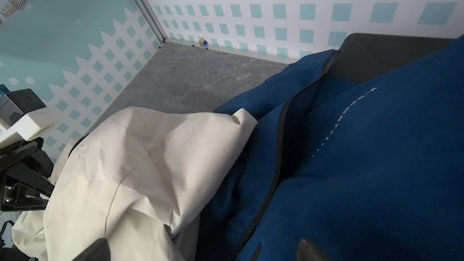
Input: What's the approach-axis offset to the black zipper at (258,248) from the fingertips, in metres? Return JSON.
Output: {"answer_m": 0.049}
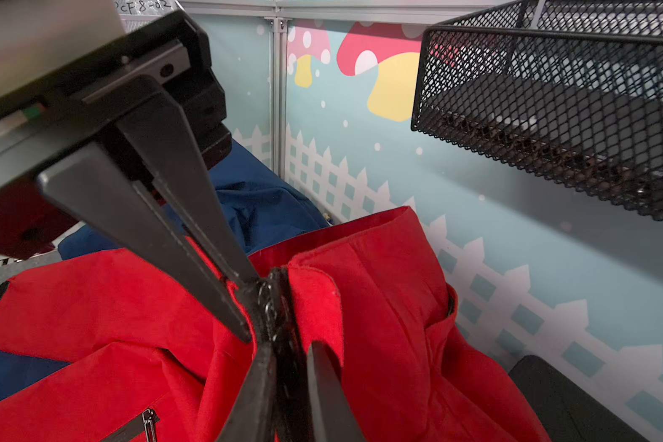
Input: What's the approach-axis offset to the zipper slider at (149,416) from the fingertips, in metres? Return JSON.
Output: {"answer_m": 0.114}
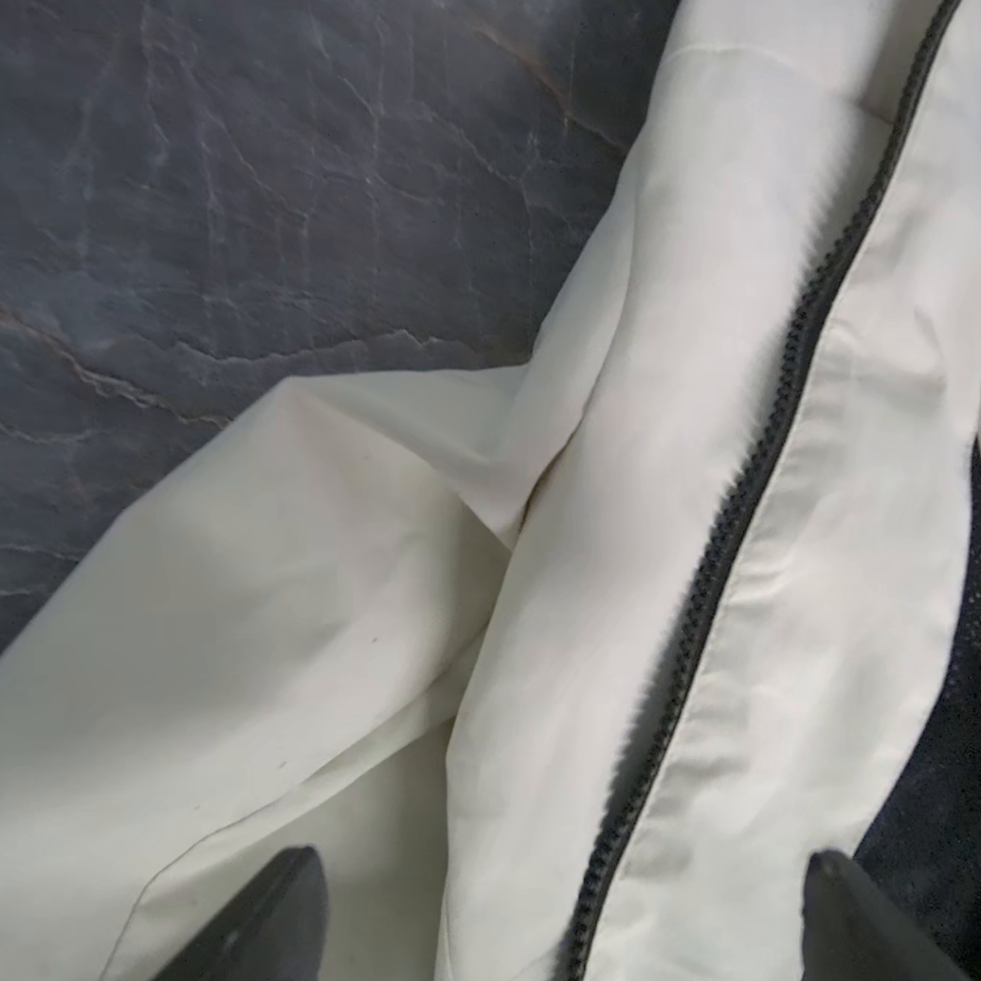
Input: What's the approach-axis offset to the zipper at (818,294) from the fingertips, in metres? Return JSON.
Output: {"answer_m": 0.103}
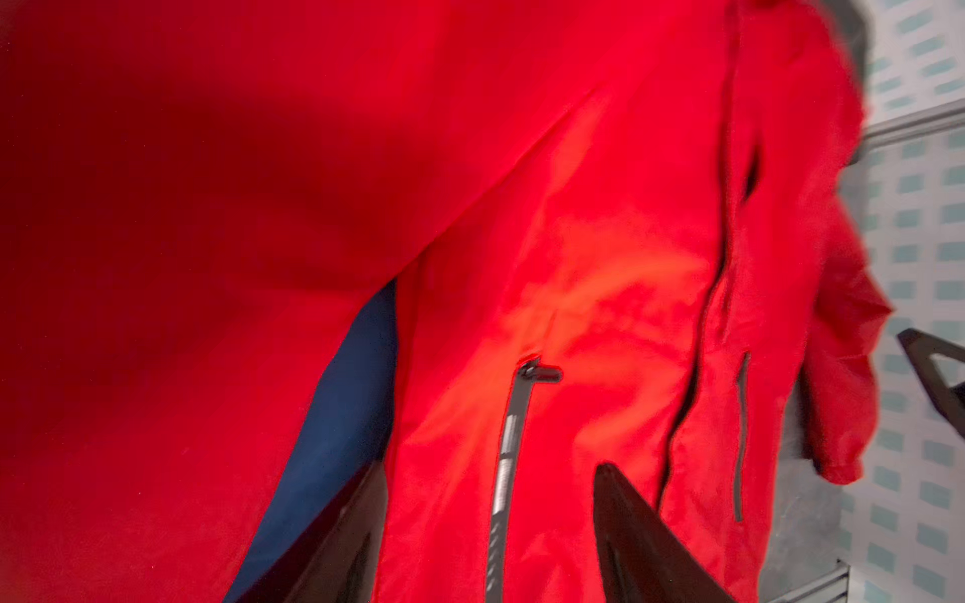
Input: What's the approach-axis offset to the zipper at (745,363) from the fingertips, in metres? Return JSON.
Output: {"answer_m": 0.213}
